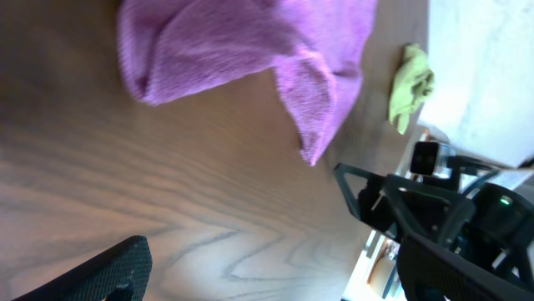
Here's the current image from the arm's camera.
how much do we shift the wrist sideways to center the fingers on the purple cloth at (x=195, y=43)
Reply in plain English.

3.6 cm to the left or so.

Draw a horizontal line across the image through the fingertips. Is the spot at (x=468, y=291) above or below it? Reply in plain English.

In the image, the spot at (x=468, y=291) is below the fingertips.

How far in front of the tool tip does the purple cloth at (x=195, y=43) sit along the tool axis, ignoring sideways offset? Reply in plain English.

Looks like 7.3 cm.

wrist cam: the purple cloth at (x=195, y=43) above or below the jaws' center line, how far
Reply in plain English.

I'd say 6.1 cm up.

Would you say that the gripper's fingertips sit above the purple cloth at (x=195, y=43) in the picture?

No.

